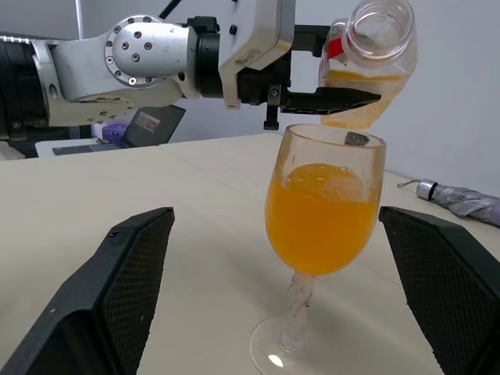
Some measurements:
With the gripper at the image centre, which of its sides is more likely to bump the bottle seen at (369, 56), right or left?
Right

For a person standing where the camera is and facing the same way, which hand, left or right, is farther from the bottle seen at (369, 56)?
Left

